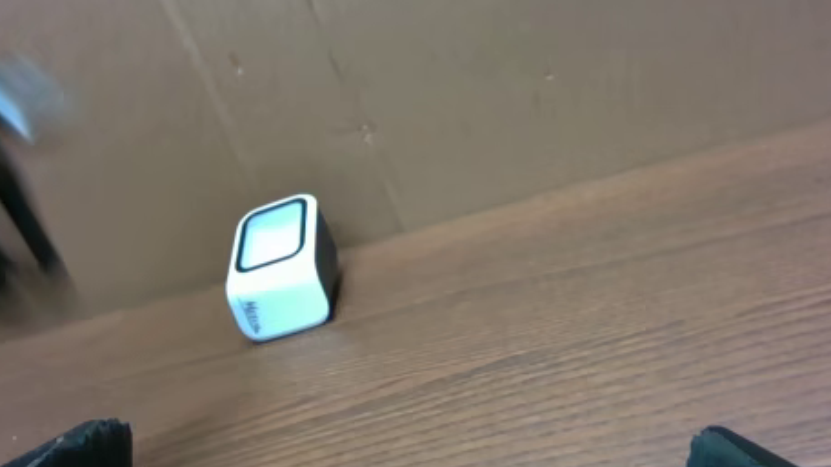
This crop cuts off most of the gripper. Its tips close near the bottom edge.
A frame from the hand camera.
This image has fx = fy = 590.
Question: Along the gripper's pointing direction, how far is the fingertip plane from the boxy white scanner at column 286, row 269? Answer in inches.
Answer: 15.4 inches in the pointing direction.

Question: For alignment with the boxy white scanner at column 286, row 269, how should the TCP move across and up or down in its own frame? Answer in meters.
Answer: The sideways and vertical offset from the gripper's axis to the boxy white scanner at column 286, row 269 is 0.110 meters left and 0.172 meters down.

